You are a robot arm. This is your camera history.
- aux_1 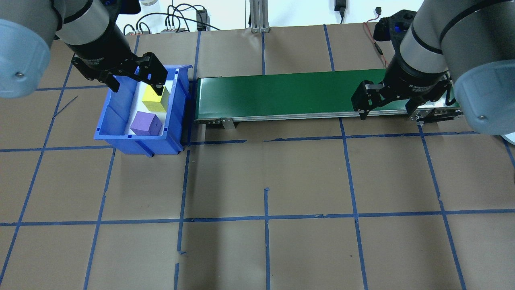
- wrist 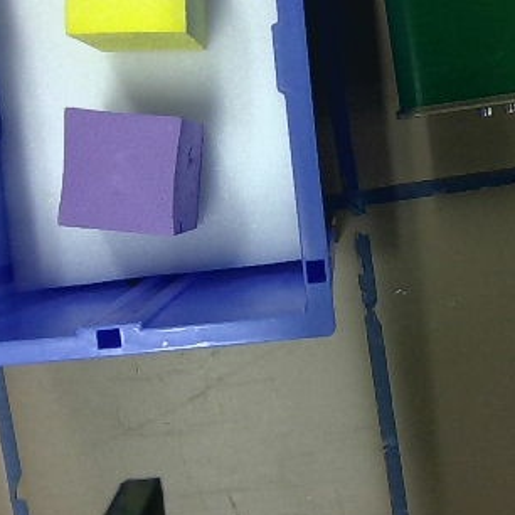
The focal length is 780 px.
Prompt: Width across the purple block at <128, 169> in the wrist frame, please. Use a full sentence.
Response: The breadth of the purple block at <128, 169> in the wrist frame is about 74mm.

